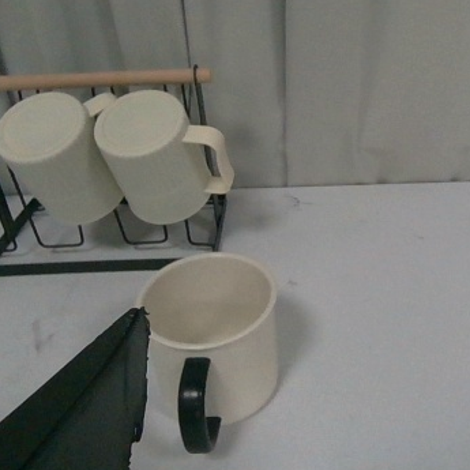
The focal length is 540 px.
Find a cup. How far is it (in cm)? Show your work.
Position in the image: (209, 304)
Edge pixels: (198, 255), (234, 421)
Size in the image = √((234 - 198)² + (421 - 255)²) = 170 px
Actual size ≈ 11.9 cm
Depth = focal length · actual size / size in the image = 540 · 11.9 / 170 = 37.8 cm
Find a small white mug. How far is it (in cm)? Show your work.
Position in the image: (45, 141)
Edge pixels: (51, 91), (63, 220)
Size in the image = √((63 - 51)² + (220 - 91)²) = 130 px
Actual size ≈ 11.1 cm
Depth = focal length · actual size / size in the image = 540 · 11.1 / 130 = 46.1 cm
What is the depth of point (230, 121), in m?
0.585
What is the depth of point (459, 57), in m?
0.553
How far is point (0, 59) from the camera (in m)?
0.544
